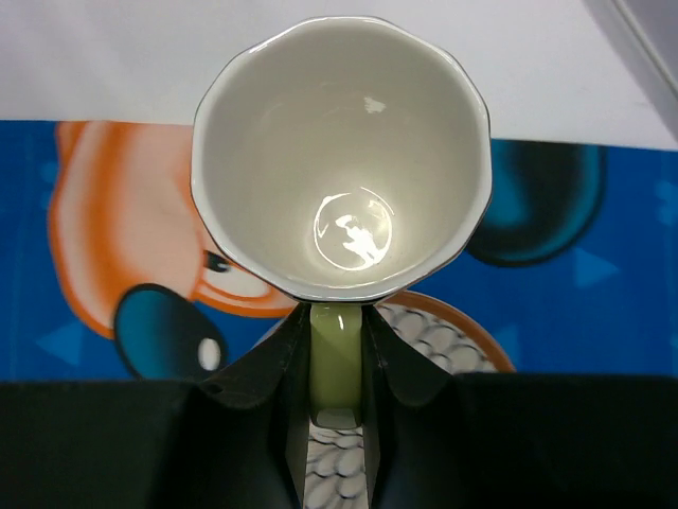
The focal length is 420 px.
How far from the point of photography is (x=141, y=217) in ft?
0.974

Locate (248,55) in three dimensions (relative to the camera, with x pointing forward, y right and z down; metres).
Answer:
(0.117, -0.025, -0.056)

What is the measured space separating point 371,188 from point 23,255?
272mm

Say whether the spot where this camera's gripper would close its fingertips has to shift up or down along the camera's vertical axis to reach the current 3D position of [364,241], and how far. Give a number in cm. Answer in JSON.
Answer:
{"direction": "up", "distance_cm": 2.5}

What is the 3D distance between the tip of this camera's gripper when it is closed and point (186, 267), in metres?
0.181

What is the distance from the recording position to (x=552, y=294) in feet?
1.025

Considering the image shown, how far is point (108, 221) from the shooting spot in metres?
0.295

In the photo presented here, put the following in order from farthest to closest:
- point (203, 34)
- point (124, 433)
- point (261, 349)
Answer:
point (203, 34) > point (261, 349) > point (124, 433)

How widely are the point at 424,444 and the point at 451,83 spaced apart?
10.7 centimetres

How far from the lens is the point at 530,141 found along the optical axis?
12.77 inches

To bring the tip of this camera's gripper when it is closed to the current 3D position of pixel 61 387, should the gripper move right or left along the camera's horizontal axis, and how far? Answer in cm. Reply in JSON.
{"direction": "left", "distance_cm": 2.3}

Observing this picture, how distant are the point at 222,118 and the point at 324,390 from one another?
8.2 centimetres

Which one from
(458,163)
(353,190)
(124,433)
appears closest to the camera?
(124,433)

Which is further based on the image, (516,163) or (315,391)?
(516,163)

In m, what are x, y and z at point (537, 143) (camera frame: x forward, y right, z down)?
(0.325, 0.158, -0.085)

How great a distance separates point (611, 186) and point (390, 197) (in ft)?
0.884

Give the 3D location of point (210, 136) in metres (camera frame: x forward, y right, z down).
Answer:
(0.115, -0.035, -0.032)

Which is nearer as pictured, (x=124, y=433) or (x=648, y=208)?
(x=124, y=433)

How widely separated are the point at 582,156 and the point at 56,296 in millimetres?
405

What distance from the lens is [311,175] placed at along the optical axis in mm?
142

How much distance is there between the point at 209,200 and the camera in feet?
0.366

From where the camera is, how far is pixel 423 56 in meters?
0.122

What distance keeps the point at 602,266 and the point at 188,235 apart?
0.311 meters

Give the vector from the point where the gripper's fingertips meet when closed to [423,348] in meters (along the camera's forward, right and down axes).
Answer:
(0.146, 0.062, 0.047)

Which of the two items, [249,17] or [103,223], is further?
[249,17]

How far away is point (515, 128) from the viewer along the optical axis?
32.6 cm

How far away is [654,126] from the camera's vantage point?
1.104 ft
